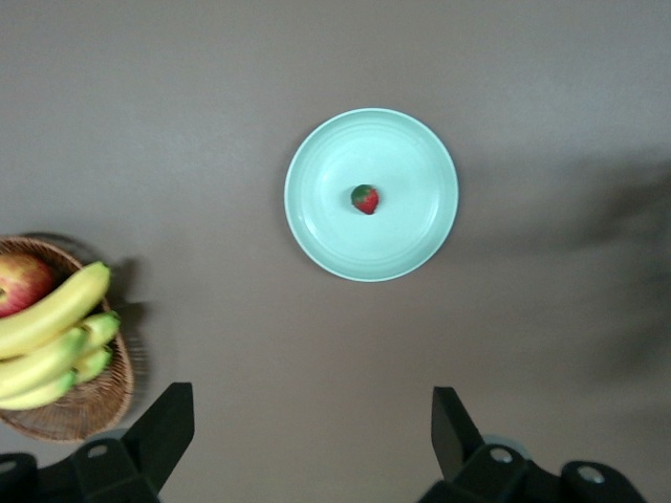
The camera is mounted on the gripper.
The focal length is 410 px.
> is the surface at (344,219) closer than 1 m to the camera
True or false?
True.
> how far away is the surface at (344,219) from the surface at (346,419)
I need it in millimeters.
About 280 mm.
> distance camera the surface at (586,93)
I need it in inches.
About 18.4 in.
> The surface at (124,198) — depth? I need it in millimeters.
About 492 mm.
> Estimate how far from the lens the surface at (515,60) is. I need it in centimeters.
About 45.9 cm.
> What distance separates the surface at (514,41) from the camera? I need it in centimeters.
About 45.5 cm.
